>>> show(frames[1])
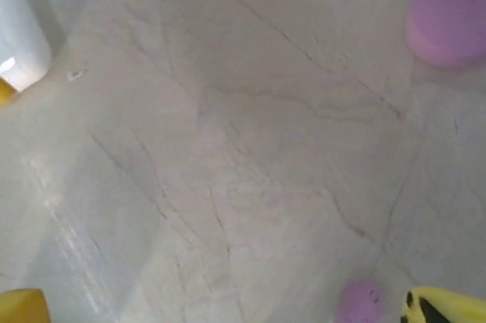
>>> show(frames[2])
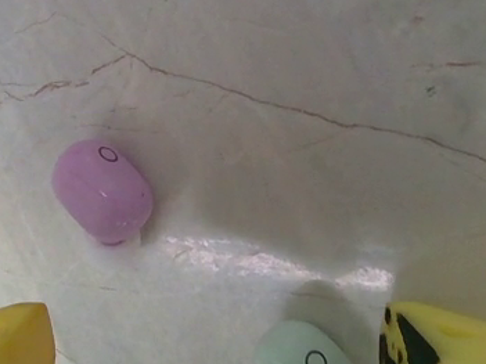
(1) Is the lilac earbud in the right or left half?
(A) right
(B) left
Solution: B
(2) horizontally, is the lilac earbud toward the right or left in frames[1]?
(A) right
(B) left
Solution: A
